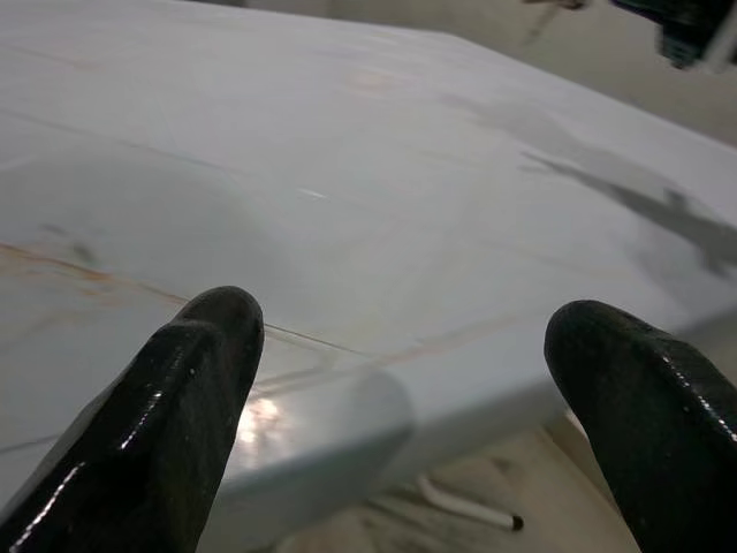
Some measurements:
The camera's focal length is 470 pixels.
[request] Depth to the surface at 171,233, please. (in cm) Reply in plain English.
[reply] The camera is separated from the surface at 171,233 by 21.7 centimetres.
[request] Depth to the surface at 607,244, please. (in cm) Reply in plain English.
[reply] The camera is separated from the surface at 607,244 by 27.8 centimetres.
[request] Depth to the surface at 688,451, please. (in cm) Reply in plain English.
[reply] The camera is separated from the surface at 688,451 by 6.4 centimetres.
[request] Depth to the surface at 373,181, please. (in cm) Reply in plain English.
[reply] The camera is separated from the surface at 373,181 by 29.6 centimetres.
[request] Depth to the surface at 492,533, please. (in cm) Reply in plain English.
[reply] The camera is separated from the surface at 492,533 by 86.3 centimetres.
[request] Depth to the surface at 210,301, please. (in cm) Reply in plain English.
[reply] The camera is separated from the surface at 210,301 by 9.1 centimetres.
